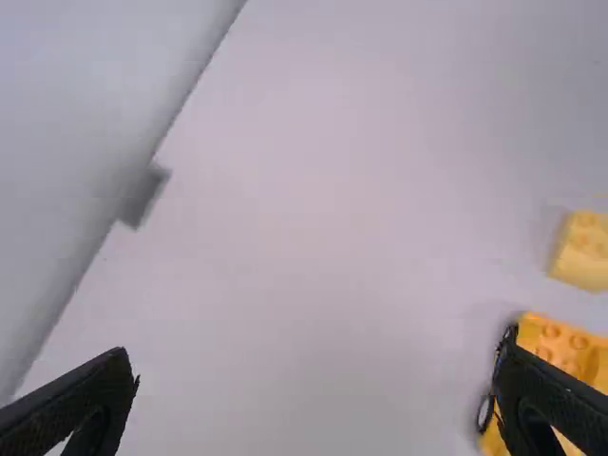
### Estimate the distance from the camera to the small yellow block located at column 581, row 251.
245 millimeters

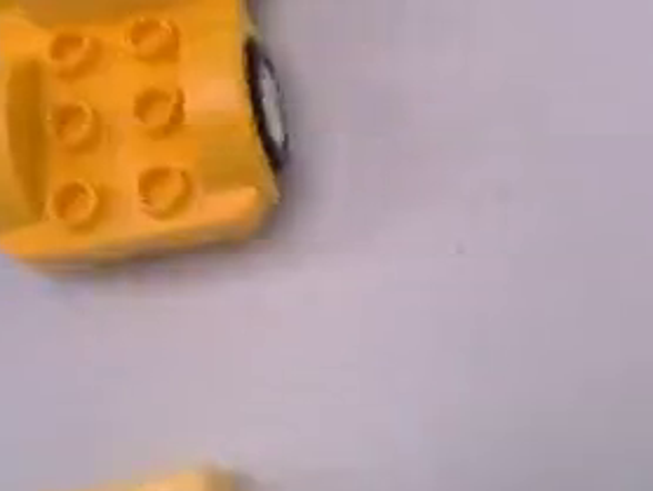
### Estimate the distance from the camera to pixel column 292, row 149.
195 millimeters

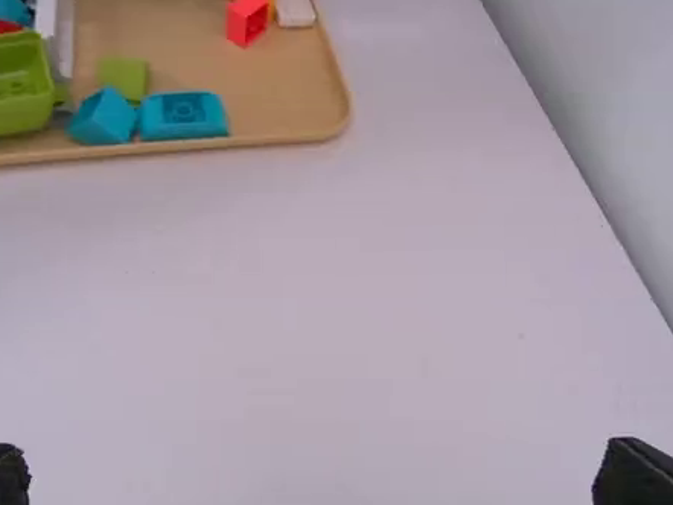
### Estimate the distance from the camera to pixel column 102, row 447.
315 millimeters

